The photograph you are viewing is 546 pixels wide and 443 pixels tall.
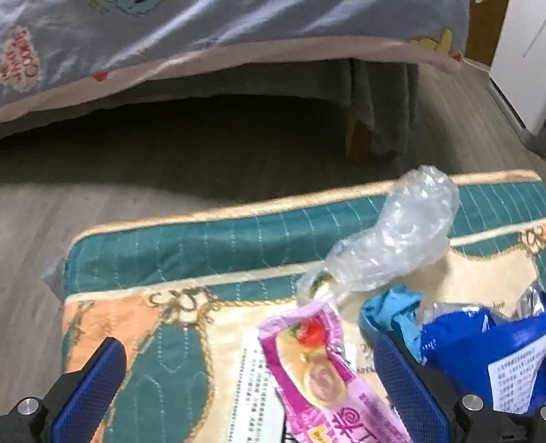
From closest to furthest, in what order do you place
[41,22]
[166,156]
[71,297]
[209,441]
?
[209,441] < [71,297] < [41,22] < [166,156]

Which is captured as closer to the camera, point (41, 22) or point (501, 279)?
point (501, 279)

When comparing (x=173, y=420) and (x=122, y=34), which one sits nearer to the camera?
(x=173, y=420)

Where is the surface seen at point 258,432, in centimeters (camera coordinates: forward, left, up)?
(14.2, 0.6, -11.3)

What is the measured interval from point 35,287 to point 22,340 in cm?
10.8

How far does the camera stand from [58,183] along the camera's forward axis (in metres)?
0.619

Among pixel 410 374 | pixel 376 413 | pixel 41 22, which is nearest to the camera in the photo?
pixel 410 374

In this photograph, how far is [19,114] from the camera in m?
0.521

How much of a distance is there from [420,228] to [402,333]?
6.9 centimetres

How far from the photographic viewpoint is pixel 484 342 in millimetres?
119

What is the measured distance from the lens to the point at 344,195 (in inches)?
10.14

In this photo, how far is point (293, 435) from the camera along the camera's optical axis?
129 mm

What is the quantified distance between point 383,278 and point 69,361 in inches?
8.93

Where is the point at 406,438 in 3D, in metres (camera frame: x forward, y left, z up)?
(0.118, -0.069, -0.104)

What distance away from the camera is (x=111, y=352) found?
0.294 ft

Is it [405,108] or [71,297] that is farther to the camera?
[405,108]

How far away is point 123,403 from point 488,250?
1.017 feet

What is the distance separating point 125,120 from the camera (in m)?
0.746

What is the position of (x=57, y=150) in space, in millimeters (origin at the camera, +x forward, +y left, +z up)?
(697, 580, 209)

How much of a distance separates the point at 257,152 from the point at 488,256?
0.501m

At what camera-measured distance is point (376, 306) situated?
0.185 m

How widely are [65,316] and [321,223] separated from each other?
21.4 cm

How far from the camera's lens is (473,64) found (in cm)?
104.6
